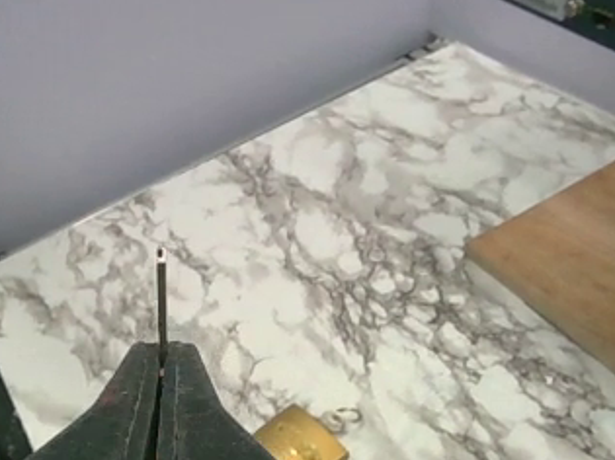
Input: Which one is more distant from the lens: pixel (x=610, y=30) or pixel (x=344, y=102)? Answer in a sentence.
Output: Between pixel (x=610, y=30) and pixel (x=344, y=102), the one lying at greater depth is pixel (x=344, y=102).
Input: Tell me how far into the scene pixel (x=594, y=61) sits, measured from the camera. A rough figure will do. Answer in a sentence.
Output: Pixel (x=594, y=61) is at a depth of 91 cm.
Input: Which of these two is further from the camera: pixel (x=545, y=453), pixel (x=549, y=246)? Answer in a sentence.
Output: Measured from the camera, the farther of pixel (x=545, y=453) and pixel (x=549, y=246) is pixel (x=549, y=246).
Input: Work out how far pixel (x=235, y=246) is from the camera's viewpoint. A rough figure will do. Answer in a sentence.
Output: From the look of it, pixel (x=235, y=246) is 81 cm from the camera.
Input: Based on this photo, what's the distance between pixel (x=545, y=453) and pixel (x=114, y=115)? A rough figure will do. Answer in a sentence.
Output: A string stretched from pixel (x=545, y=453) to pixel (x=114, y=115) would measure 58 cm.
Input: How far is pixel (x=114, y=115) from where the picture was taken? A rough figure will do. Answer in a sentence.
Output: The range from the camera to pixel (x=114, y=115) is 88 cm.
